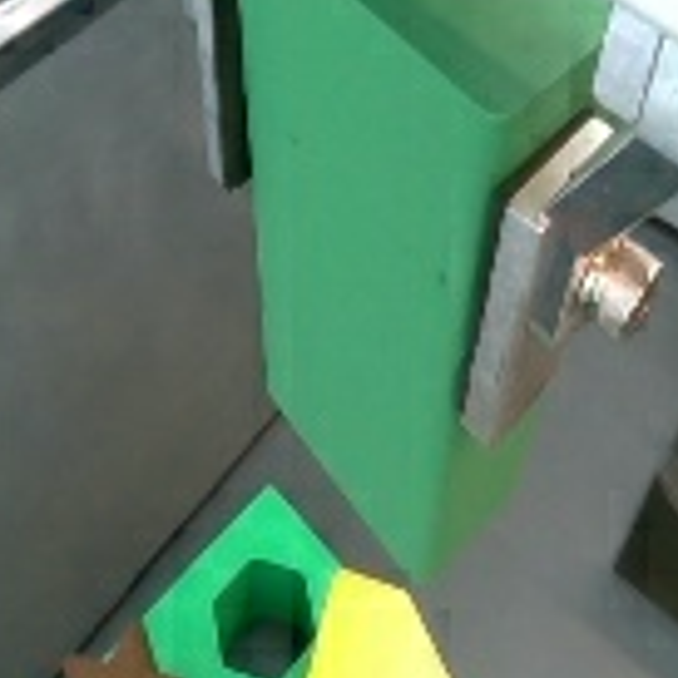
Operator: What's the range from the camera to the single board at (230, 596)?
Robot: From where the picture was taken, the single board at (230, 596) is about 39.8 centimeters away.
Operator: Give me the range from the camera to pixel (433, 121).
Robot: Judging by eye, pixel (433, 121) is 11.9 centimeters from the camera.
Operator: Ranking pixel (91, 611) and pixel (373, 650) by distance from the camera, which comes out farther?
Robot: In this photo, of pixel (91, 611) and pixel (373, 650), the more distant one is pixel (91, 611).
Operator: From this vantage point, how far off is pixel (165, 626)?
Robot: From where the picture was taken, pixel (165, 626) is about 37.8 centimeters away.
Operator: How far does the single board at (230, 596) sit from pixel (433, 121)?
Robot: The distance from pixel (433, 121) to the single board at (230, 596) is 31.4 centimeters.
